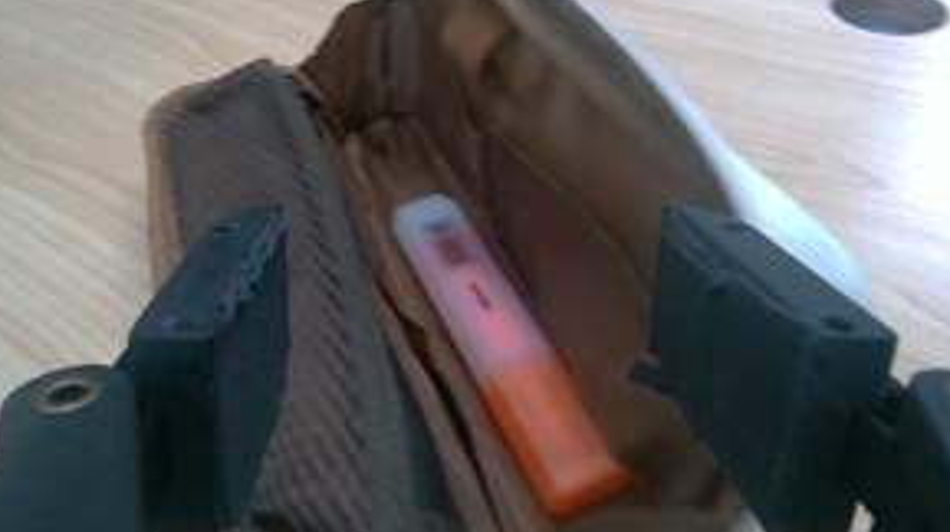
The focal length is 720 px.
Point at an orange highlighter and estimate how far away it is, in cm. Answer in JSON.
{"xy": [504, 353], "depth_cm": 20.3}
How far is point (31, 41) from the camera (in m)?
0.424
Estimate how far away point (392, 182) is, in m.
0.276
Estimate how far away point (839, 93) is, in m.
0.301
